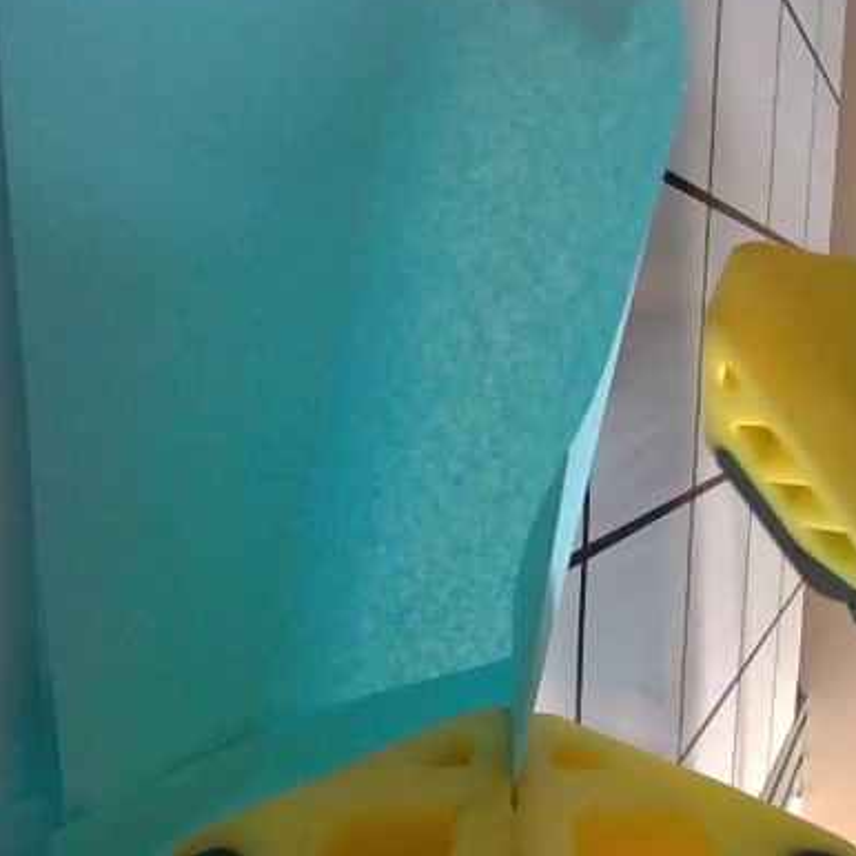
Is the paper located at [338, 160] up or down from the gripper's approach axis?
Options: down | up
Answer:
up
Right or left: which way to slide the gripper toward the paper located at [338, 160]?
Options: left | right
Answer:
left
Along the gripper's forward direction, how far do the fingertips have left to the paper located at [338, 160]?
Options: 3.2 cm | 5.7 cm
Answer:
5.7 cm
